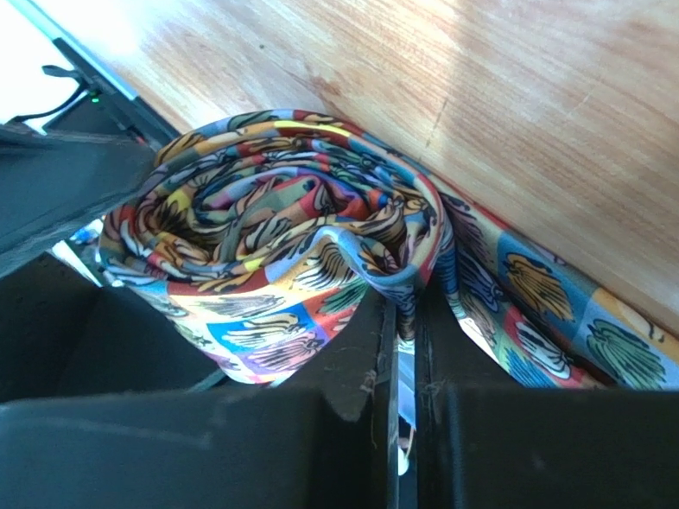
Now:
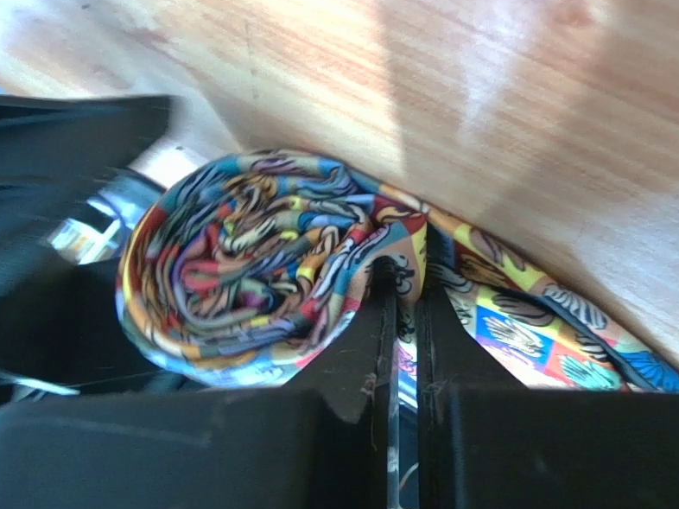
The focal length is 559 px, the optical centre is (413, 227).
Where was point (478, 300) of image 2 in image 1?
hidden
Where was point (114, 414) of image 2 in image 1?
on the gripper
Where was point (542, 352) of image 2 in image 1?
hidden
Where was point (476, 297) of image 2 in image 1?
hidden
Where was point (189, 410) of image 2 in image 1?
on the gripper
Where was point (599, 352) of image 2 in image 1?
out of view
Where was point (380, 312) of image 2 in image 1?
on the gripper
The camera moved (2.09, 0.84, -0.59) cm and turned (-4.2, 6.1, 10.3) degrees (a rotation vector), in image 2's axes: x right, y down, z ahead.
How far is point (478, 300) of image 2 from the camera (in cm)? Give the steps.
In image 1: hidden, so can't triangulate
Depth ≈ 13.3 cm
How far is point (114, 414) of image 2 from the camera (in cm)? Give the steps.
In image 1: it moves with the camera, so can't triangulate
Depth ≈ 3.4 cm
